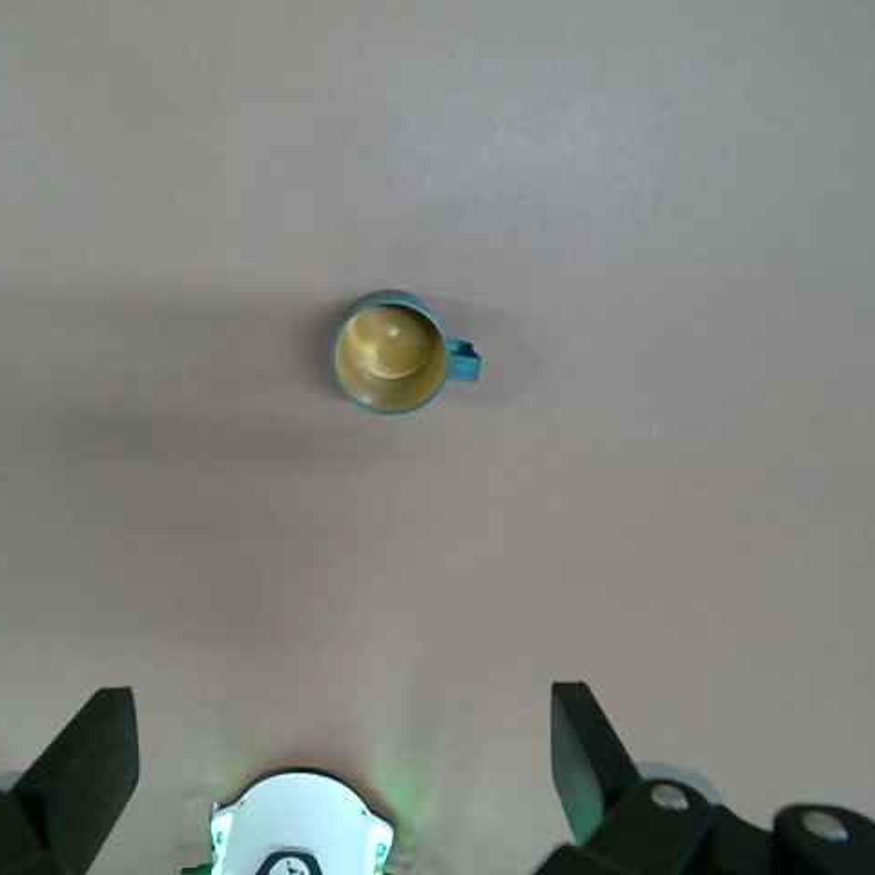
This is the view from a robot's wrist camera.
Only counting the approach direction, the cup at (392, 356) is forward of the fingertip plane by 42.6cm.
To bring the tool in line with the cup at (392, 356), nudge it right.
